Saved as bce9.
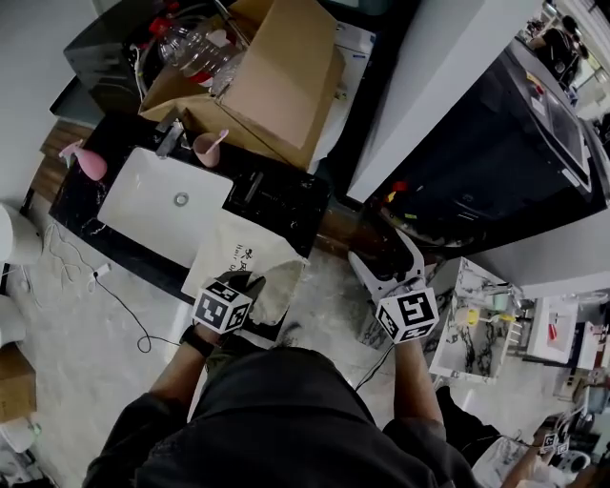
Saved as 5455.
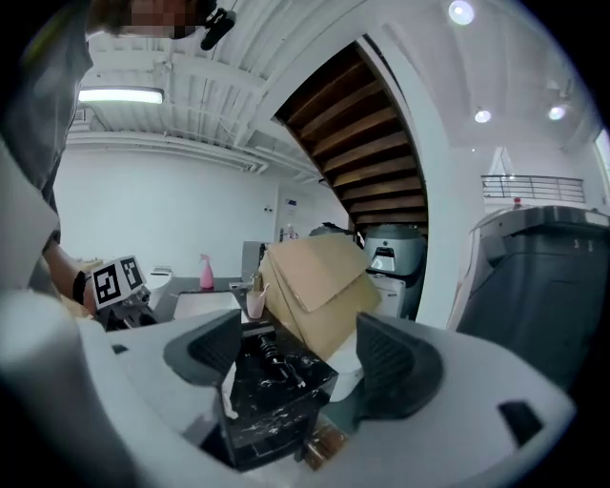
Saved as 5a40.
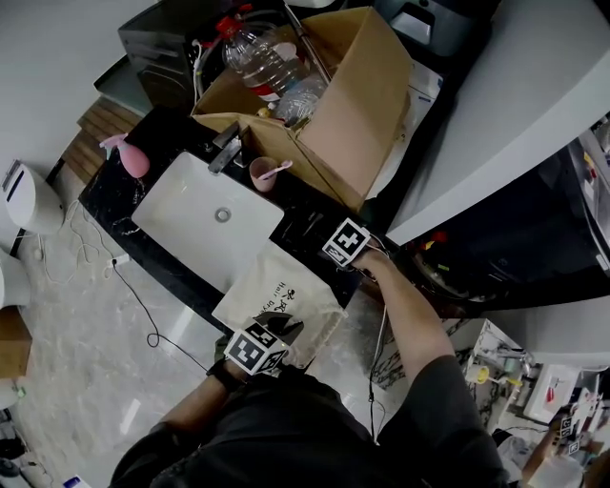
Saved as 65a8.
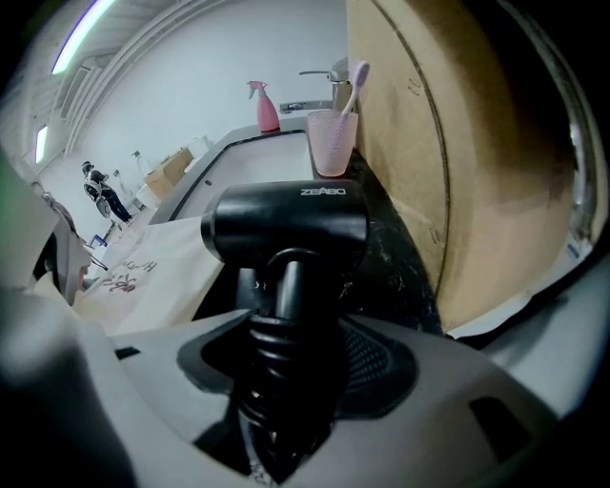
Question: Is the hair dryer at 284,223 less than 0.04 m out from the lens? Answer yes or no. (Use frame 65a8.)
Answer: no

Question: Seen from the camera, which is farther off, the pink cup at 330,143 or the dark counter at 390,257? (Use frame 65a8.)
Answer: the pink cup

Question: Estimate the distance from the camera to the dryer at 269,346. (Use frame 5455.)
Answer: 0.33 m

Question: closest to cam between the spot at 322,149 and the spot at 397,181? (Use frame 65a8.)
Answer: the spot at 397,181

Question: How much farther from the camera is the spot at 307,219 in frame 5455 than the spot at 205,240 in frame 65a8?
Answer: 3.31 m

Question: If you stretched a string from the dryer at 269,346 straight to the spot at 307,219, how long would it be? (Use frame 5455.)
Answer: 3.21 m

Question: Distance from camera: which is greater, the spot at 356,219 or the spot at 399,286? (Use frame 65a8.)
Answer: the spot at 399,286

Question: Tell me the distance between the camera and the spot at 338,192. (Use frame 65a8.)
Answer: 0.09 m

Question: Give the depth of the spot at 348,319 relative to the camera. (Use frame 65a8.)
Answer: 0.08 m

